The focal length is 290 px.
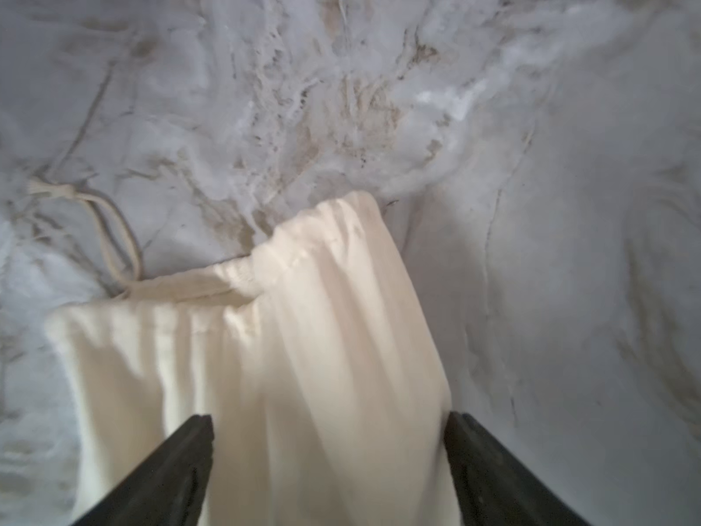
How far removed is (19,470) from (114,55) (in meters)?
0.194

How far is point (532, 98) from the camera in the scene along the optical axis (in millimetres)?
143

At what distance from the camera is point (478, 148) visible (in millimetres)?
141

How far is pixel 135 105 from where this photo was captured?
14.0cm

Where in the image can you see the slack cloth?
(282, 327)

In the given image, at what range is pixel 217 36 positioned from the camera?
0.142 meters

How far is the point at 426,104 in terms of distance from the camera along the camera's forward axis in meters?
0.142

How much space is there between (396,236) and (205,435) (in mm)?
104

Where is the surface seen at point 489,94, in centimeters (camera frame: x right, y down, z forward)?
(6.5, -7.4, 14.2)

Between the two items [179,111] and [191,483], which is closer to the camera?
[191,483]

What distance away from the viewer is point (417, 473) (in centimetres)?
9.4

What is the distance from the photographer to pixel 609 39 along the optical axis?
14.5cm

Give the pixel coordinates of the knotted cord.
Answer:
[109, 229]

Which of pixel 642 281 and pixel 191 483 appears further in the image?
pixel 642 281

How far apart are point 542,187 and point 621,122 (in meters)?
0.046

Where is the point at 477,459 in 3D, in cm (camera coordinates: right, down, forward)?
(3.5, 5.1, 8.5)

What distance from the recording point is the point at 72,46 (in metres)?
0.141

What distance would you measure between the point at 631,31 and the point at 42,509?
1.135 feet
